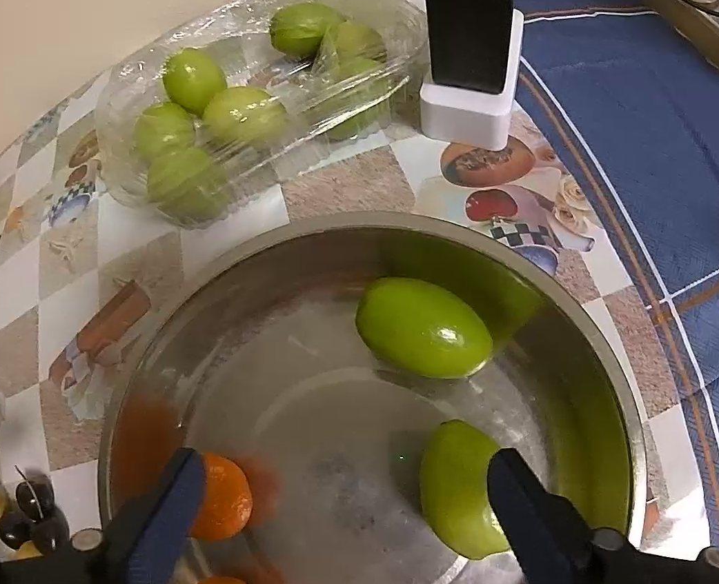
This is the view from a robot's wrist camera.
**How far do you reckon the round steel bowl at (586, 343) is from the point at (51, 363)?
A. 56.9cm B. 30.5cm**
B. 30.5cm

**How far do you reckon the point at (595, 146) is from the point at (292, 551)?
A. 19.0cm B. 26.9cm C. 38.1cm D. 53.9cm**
B. 26.9cm

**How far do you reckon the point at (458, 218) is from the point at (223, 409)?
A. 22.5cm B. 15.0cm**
B. 15.0cm

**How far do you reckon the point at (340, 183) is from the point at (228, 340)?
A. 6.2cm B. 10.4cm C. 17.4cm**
B. 10.4cm

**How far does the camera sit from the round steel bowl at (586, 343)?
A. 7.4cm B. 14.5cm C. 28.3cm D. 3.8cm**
B. 14.5cm

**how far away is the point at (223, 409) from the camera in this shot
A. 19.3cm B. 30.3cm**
A. 19.3cm

